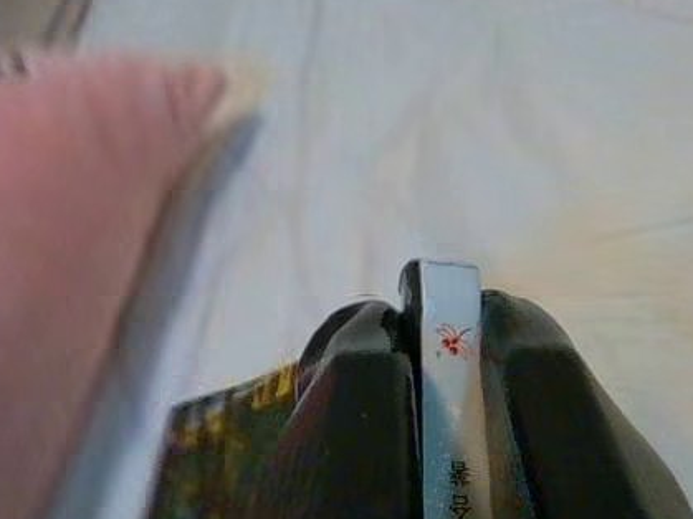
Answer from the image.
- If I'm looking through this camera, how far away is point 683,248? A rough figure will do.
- roughly 172 millimetres
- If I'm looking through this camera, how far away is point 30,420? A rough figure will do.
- roughly 203 millimetres
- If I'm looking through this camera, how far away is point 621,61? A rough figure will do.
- roughly 220 millimetres
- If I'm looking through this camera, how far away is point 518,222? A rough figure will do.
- roughly 201 millimetres
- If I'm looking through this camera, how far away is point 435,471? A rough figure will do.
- roughly 77 millimetres
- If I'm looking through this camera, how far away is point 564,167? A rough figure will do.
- roughly 205 millimetres
